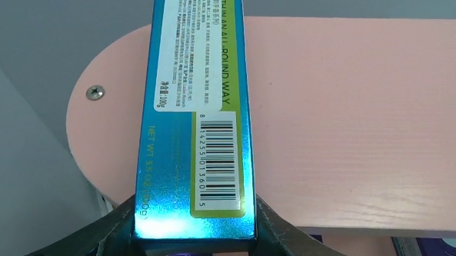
- whats the distance to the carton near x=198, y=100 from the gripper fingers
(Unit: cm) Format: JSON
- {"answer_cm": 4.8}
- Lateral shift needed to align the end effector with the top board near x=348, y=115 in cm? Format: JSON Count right as positive.
- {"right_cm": 9.7}
- Give the along-axis distance from the fingertip plane to the top board near x=348, y=115. (Unit: cm) Format: JSON
- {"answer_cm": 6.7}
